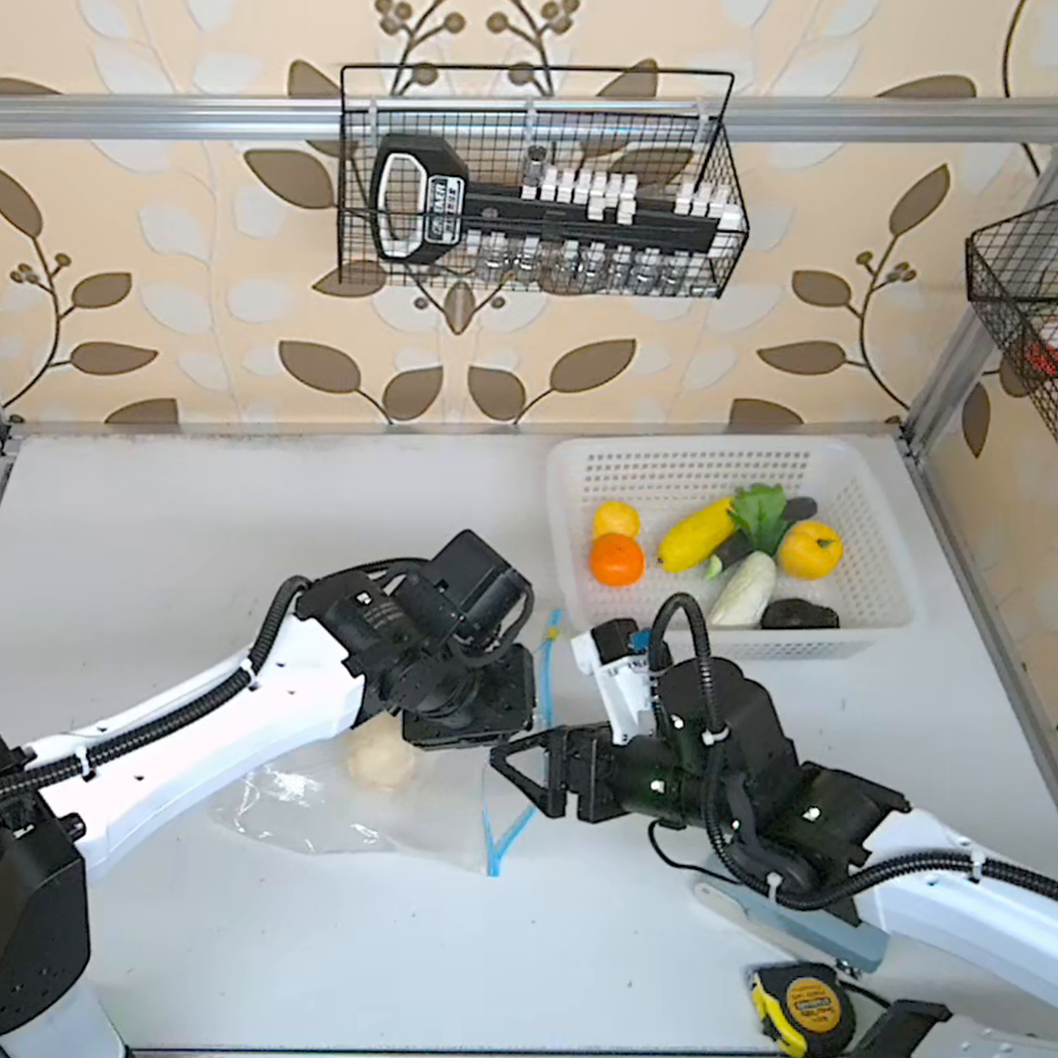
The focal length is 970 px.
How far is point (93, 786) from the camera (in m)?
0.464
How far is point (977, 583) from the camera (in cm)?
114.5
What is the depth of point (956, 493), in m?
1.223
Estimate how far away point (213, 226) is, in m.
1.040
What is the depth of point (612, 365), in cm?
119.6
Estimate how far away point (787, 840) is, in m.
0.596
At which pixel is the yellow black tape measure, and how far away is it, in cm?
(803, 1007), 77.8 cm
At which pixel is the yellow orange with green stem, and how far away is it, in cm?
(812, 549), 104.2 cm
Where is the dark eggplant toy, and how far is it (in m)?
(784, 611), 0.990 m
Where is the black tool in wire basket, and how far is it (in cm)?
(419, 224), 87.6 cm
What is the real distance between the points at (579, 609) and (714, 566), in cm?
21.7
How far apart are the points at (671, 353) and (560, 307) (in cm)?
16.0
